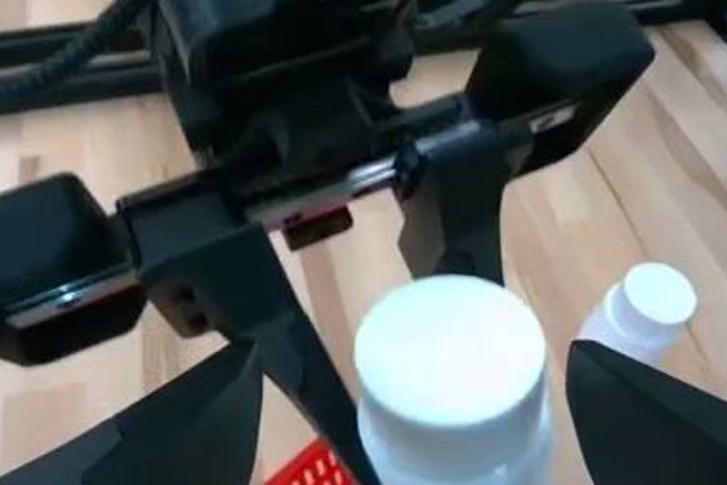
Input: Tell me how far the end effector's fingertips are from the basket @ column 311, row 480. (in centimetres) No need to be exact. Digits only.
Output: 18
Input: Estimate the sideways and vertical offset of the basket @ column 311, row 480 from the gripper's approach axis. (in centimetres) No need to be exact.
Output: 3 left, 12 down
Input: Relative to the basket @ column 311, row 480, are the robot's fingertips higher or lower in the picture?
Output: higher
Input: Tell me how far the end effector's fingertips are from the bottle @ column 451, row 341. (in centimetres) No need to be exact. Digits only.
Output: 1
